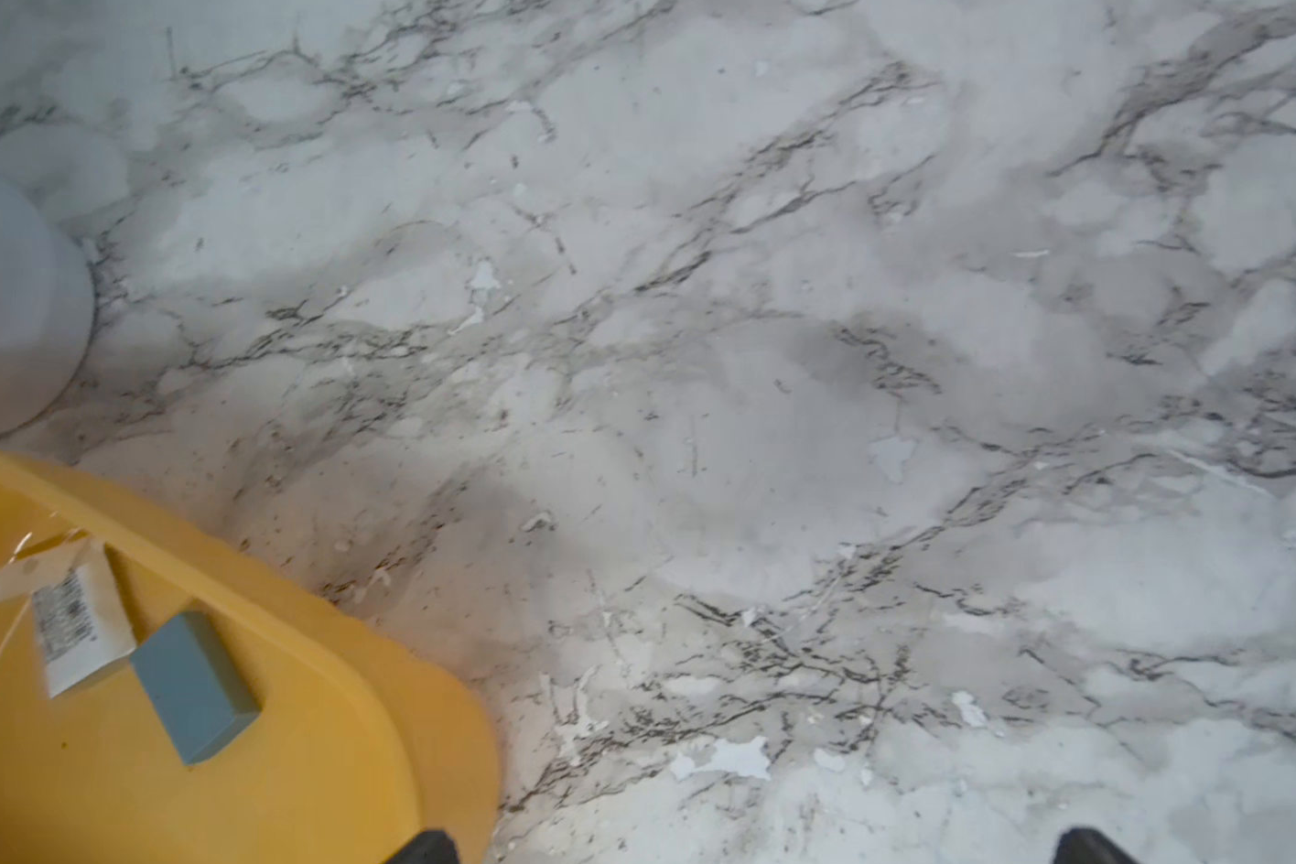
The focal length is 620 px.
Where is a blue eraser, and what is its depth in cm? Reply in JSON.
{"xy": [192, 689], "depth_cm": 21.3}
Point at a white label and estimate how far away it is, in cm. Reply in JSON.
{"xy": [74, 621], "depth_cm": 22.2}
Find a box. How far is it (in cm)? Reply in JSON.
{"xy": [142, 830], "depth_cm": 21.8}
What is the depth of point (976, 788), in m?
0.19
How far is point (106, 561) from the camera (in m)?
0.23
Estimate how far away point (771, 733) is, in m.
0.20
